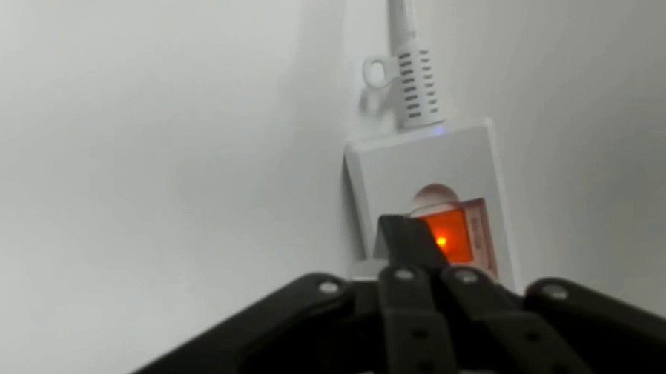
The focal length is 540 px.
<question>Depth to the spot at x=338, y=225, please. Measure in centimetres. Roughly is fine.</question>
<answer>It's roughly 22 centimetres from the lens.</answer>
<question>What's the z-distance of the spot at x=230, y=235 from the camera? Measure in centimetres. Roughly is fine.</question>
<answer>I'd estimate 22 centimetres.</answer>
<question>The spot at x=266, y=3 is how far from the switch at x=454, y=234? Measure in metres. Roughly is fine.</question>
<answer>They're about 0.11 metres apart.</answer>
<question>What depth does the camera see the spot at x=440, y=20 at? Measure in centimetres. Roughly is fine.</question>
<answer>The depth is 21 centimetres.</answer>
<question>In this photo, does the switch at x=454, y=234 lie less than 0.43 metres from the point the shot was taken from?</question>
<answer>yep</answer>
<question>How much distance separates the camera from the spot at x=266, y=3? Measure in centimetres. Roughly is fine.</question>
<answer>The camera is 21 centimetres from the spot at x=266, y=3.</answer>
